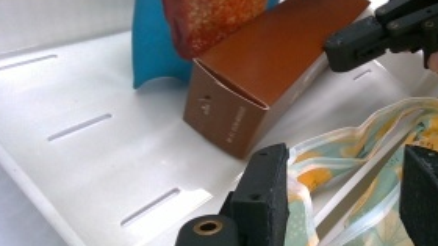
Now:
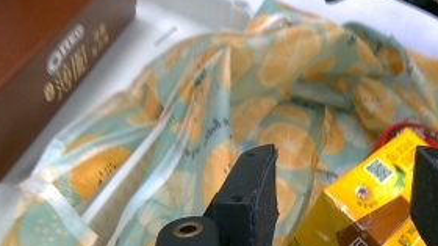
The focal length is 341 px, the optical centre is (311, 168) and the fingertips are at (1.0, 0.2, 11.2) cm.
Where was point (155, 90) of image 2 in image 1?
[372, 131]
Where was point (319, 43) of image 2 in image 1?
out of view
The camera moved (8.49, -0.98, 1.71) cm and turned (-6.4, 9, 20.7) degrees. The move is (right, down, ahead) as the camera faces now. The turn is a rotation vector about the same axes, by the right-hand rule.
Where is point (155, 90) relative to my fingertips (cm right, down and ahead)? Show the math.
In image 1: (372, 131)
Lens distortion: small
Without the rotation = (372, 131) rotated by (6.4, -9, -20.7) degrees = (296, 83)
Shift in x = 296 - 155 = 141 px
Pixels from centre = 296 - 311 = -15 px
Depth = (focal length × move right - pixels from centre × move ahead) / shift = (341 × 8.49 - (-15) × 1.71) / 141 = (2895.09 - (-25.65)) / 141 = 2920.74 / 141 = 20.7 cm
Right of the camera = (x - centre x) × depth / focal length = (155 - 311) × 20.7 / 341 = -9.5 cm
Down from the camera = (y - centre y) × depth / focal length = (90 - 168) × 20.7 / 341 = -4.7 cm
Offset = (right, down, depth) - fingertips = (-9.5, -4.7, 20.7) - (1.0, 0.2, 11.2) = (-10.5, -4.9, 9.5) cm
Between the fingers? no
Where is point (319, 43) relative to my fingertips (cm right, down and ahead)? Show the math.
In image 1: out of view, so can't triangulate
Depth by eye ≈ 22.2 cm
Right of the camera = (x - centre x) × depth / focal length = (319 - 311) × 22.2 / 341 = 0.5 cm
Down from the camera = (y - centre y) × depth / focal length = (43 - 168) × 22.2 / 341 = -8.1 cm
Offset = (right, down, depth) - fingertips = (0.5, -8.1, 22.2) - (1.0, 0.2, 11.2) = (-0.5, -8.3, 11.0) cm
Between the fingers? no
